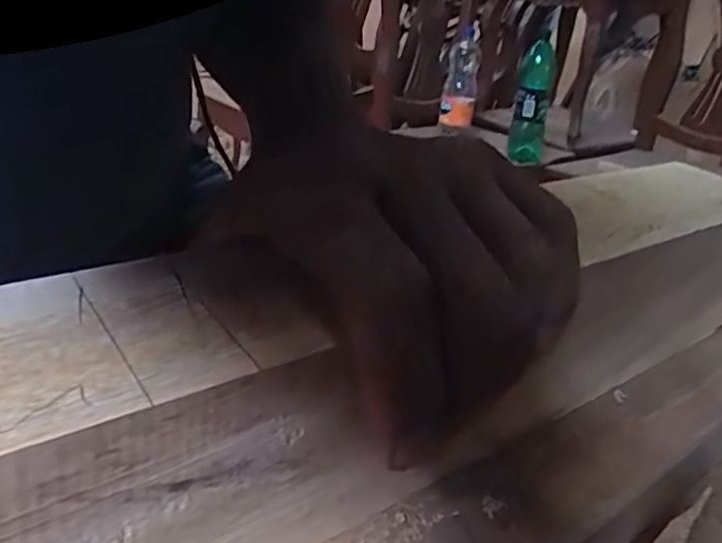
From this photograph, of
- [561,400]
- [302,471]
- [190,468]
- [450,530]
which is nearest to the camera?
[190,468]

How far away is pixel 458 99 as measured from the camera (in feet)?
5.88

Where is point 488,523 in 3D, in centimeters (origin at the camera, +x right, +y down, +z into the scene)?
(4.2, 8.4, 21.3)

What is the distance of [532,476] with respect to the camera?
0.766 feet

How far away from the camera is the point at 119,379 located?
14.5 cm

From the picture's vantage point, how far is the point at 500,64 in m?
2.25

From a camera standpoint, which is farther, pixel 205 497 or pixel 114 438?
pixel 205 497

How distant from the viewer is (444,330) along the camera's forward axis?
6.67 inches

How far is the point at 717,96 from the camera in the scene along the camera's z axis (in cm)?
185.0

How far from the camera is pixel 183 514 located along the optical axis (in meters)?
0.16

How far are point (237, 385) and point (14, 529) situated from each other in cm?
5.3

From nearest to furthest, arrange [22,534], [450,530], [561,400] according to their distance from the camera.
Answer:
[22,534]
[450,530]
[561,400]

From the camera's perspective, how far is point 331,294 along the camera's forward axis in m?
0.17

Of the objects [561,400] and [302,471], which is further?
[561,400]

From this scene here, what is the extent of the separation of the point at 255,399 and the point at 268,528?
1.88 inches

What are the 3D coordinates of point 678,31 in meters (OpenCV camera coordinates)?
(1.010, -0.763, 2.036)

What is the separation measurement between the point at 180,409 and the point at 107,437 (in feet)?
0.05

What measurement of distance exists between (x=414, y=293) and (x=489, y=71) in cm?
209.9

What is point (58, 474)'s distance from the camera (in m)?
0.13

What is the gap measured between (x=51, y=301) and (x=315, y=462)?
0.277ft

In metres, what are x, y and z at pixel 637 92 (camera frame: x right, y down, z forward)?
(0.994, -0.643, 2.299)

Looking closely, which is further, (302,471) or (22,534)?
(302,471)
